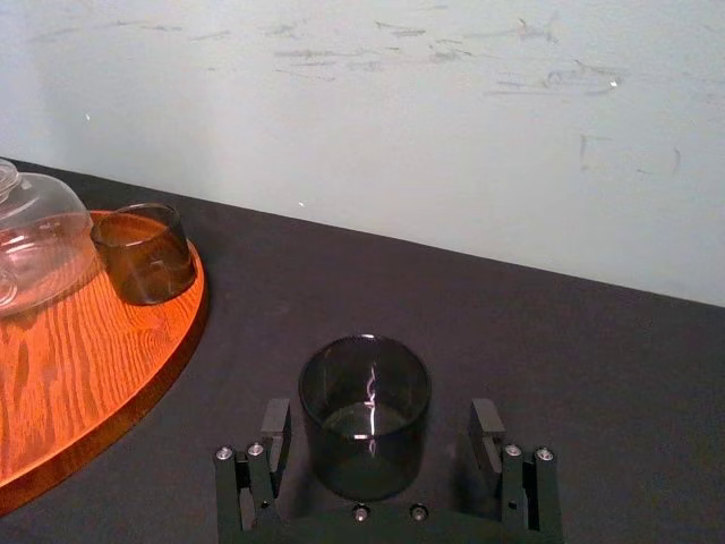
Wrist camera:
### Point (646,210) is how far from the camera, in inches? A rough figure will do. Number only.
14

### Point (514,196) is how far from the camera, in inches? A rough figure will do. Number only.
15

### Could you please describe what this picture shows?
A dark smoked glass stands between the fingers of a black gripper on a dark surface, with a round wooden board holding another tinted glass and a clear glass item on the left, and a pale wall behind.

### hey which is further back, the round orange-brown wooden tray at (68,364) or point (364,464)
round orange-brown wooden tray at (68,364)

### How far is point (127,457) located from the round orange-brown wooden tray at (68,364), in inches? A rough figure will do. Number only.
4

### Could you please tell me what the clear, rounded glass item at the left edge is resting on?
It is on the round orange-brown wooden board.

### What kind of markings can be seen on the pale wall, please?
Dark scuffs and scratches

